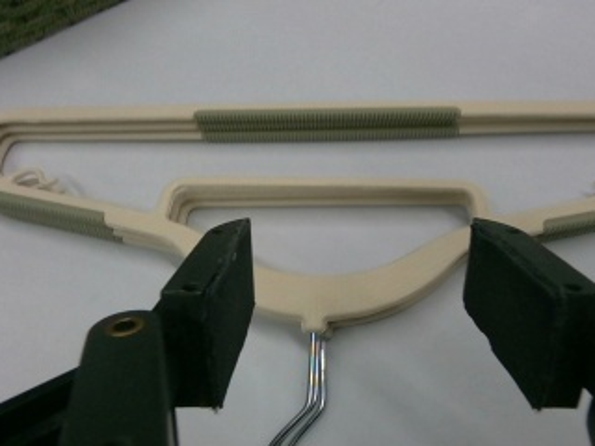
- Give the range difference of the spot at (281, 80) relative to the spot at (383, 184).
- approx. 6.8cm
- Give the range difference of the spot at (237, 45) relative to the spot at (276, 238).
- approx. 10.7cm
- Give the range difference of the spot at (38, 168) relative to the spot at (562, 381).
- approx. 17.3cm
- distance the spot at (383, 184) and the spot at (237, 45)
- approx. 17.5cm
- If I'm looking through this camera, how far away is the spot at (67, 335)?
- approx. 18.0cm
